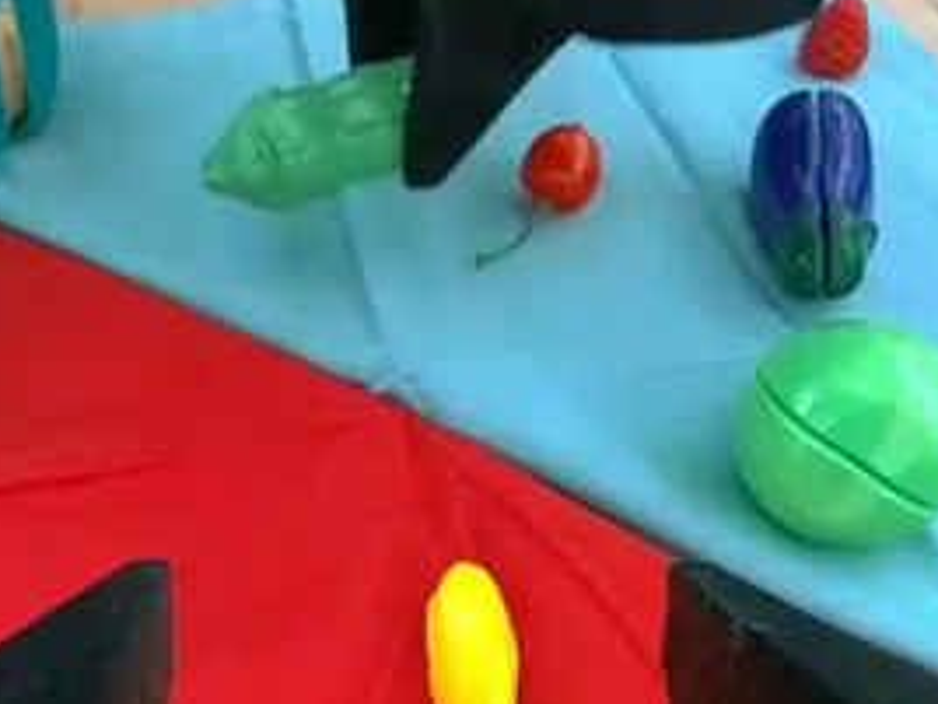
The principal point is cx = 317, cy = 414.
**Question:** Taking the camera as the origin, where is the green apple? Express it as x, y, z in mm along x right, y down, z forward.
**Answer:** (111, 3, 233)

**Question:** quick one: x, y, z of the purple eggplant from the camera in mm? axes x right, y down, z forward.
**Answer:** (136, -67, 312)

